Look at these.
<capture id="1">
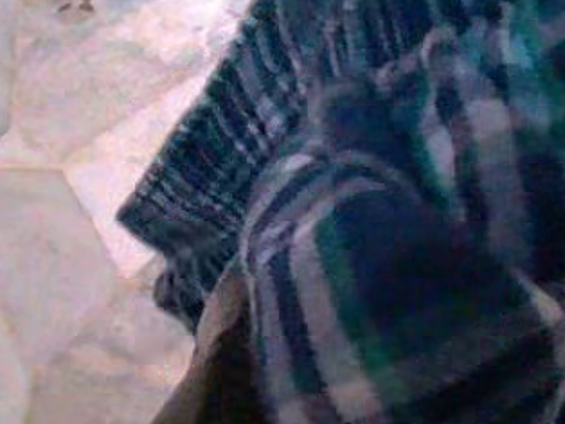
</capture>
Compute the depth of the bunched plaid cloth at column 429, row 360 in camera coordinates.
5.6 centimetres.
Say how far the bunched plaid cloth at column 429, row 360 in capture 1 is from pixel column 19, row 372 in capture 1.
78.6 centimetres.
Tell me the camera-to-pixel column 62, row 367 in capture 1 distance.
77.8 centimetres.
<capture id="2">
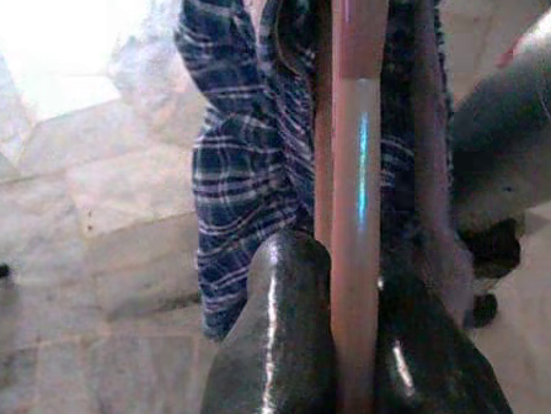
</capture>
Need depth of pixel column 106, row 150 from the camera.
91.0 centimetres.
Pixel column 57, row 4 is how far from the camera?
109.7 centimetres.
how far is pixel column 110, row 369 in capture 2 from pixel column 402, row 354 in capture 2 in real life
75.6 centimetres.
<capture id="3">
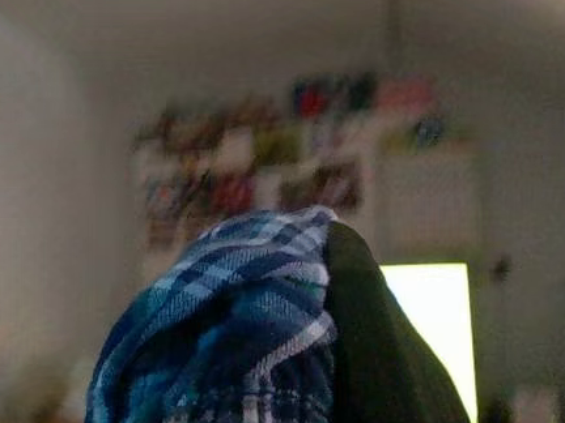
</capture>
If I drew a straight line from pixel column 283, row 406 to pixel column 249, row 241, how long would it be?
2.2 centimetres.
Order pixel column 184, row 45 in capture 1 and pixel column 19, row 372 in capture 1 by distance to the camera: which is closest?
Pixel column 19, row 372 in capture 1.
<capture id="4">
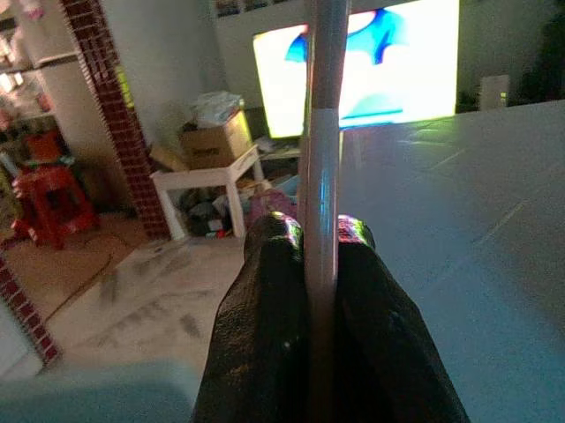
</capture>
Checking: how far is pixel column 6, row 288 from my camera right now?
117.8 centimetres.
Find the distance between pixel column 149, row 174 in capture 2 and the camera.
87.8 centimetres.
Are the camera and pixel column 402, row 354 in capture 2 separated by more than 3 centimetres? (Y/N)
Y.
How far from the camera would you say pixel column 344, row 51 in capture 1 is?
7.7 centimetres.
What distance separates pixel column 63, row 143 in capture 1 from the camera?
90.3 centimetres.
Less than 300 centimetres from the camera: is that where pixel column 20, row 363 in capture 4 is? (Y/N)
Y.
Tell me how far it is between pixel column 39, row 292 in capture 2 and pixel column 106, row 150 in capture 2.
26.9 centimetres.
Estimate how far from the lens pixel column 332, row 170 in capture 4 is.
6.8 centimetres.
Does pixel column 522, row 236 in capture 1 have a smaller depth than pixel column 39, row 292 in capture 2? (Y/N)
Y.
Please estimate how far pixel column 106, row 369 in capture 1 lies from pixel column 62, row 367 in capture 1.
4.6 centimetres.
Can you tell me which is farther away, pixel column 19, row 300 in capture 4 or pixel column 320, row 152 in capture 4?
Pixel column 19, row 300 in capture 4.
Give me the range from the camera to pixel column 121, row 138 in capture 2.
91.9 centimetres.
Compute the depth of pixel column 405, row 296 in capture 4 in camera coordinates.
6.4 centimetres.
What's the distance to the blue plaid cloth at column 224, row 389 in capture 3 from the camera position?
6.1 centimetres.
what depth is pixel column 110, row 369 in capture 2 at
73.5 centimetres.
